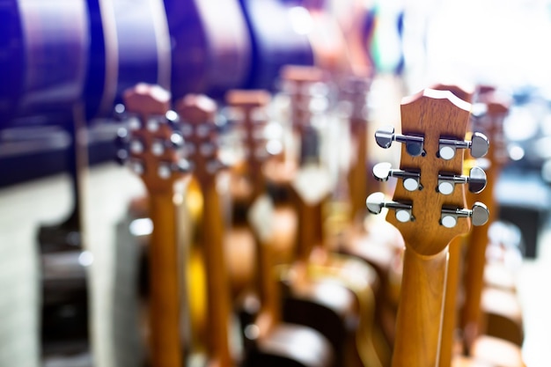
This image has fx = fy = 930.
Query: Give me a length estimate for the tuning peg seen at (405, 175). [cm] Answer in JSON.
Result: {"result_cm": 5.5}
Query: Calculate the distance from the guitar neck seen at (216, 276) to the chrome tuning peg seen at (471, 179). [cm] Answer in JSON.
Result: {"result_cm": 60.7}
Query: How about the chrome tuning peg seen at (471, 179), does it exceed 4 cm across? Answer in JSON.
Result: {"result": false}
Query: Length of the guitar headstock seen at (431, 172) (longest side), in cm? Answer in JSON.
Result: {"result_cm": 17.2}
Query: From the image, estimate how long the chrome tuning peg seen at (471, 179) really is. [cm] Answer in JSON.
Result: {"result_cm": 4.9}
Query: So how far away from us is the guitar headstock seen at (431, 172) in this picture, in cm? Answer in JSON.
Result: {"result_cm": 97.9}
